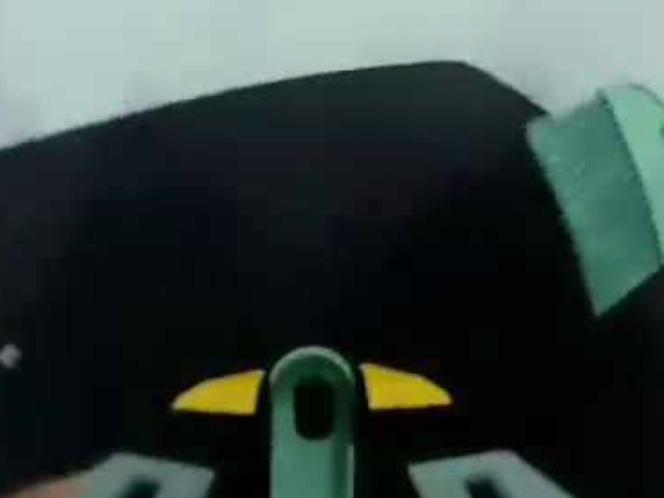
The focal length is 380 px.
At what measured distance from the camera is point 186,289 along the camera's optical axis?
25.5cm

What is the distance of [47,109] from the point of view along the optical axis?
0.330 metres

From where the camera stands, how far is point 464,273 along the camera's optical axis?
293 mm

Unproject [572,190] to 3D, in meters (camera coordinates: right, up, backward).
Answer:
(0.132, 0.027, -0.175)

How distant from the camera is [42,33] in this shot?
264mm

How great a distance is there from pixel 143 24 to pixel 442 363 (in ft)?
1.421

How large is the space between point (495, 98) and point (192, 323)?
518 millimetres

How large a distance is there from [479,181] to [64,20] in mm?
477

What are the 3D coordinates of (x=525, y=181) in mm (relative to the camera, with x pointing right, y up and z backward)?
(218, 69, -381)

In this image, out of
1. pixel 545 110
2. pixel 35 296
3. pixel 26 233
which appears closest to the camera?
pixel 35 296

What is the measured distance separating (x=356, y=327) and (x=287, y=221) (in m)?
0.107

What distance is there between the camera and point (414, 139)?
0.405 meters

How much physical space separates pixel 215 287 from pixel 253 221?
0.070m

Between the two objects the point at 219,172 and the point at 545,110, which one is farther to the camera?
the point at 545,110

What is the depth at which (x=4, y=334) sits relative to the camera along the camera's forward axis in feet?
0.652

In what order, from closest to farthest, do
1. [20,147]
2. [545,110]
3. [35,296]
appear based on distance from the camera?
[35,296], [20,147], [545,110]

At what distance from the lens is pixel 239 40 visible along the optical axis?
15.70 inches

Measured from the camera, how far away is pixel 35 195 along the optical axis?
0.287m

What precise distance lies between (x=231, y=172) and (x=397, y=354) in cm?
21.8

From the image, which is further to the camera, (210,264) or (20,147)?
(20,147)

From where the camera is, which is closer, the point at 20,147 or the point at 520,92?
the point at 20,147

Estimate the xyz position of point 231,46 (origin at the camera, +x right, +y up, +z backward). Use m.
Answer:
(-0.121, 0.243, -0.401)

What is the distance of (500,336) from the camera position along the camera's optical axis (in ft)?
0.847
